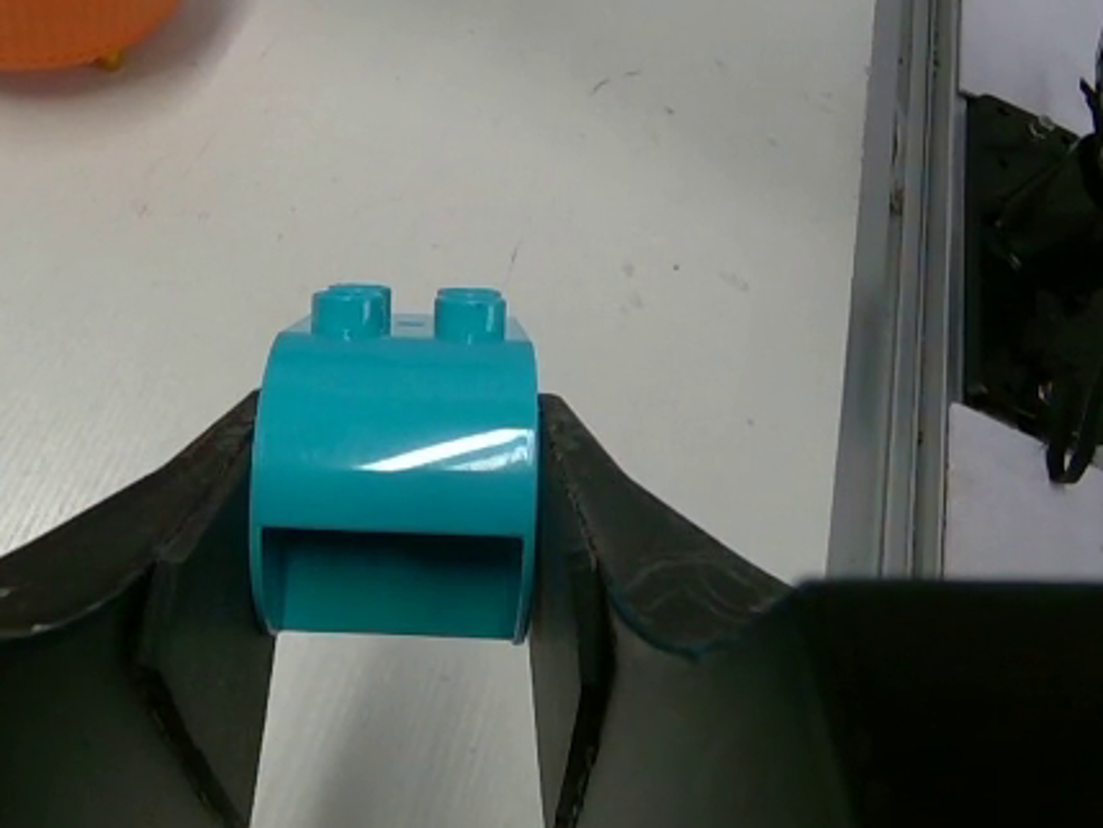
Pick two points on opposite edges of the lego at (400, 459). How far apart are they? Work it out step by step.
True size ≈ 3.2 cm
Edge pixels: (254, 455), (536, 464)
Size in pixels = √((536 - 254)² + (464 - 455)²) = 282 px
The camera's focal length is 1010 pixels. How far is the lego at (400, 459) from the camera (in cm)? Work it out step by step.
Distance = focal length · true size / size in pixels = 1010 · 3.2 / 282 = 11.5 cm
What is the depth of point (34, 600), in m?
0.073
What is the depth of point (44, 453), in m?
0.330
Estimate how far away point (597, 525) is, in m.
0.093
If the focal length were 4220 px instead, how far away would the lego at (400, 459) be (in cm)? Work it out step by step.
Distance = focal length · true size / size in pixels = 4220 · 3.2 / 282 = 47.9 cm
